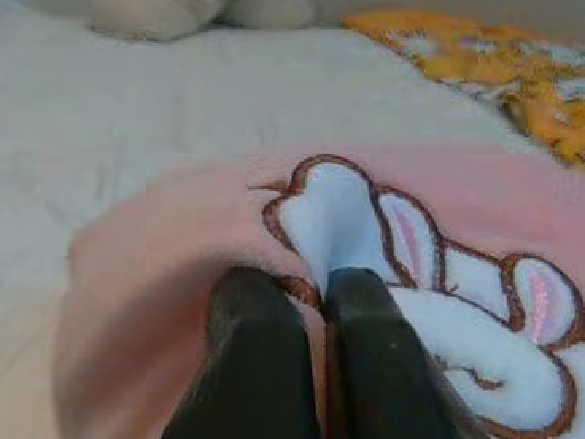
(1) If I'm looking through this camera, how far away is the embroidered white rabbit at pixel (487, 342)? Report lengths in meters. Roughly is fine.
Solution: 0.10 m
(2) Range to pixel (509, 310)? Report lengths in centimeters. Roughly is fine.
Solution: 12 cm
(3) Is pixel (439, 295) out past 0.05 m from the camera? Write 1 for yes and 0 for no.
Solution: 1
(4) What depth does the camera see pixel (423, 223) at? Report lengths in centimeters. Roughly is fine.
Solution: 14 cm
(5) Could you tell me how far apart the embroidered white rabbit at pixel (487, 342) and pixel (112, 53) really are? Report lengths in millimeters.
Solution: 948 mm
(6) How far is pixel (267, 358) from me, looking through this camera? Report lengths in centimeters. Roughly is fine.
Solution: 7 cm
